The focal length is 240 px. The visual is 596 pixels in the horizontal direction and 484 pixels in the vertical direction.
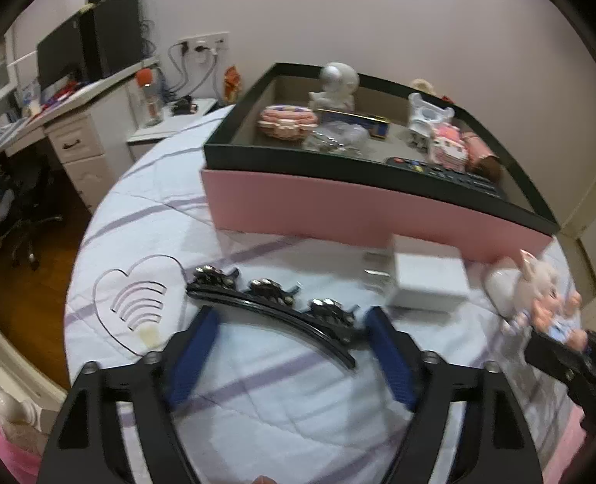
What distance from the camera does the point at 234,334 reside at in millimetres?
106

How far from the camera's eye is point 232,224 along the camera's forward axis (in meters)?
0.140

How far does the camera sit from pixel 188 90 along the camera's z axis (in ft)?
3.010

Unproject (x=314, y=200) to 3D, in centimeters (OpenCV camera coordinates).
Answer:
(0.9, -2.2, 12.3)

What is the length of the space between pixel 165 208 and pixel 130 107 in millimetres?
981

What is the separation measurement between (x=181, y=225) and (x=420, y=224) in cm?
14.9

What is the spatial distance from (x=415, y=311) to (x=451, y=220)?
0.193 feet

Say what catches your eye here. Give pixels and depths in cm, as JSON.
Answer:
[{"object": "slim curved black hair clip", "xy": [272, 305], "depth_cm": 10.8}]

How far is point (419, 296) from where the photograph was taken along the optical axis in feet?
0.372

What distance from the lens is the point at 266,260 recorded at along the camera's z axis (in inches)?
5.28

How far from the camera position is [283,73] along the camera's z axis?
25.3 centimetres

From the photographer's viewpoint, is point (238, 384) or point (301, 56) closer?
point (238, 384)

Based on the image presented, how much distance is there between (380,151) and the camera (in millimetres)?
219

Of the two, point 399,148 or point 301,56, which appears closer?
point 399,148

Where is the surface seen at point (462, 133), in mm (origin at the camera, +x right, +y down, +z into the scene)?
(243, -161, 263)

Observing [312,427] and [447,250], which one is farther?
[447,250]

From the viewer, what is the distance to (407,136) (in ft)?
0.836

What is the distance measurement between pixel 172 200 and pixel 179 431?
5.81 inches
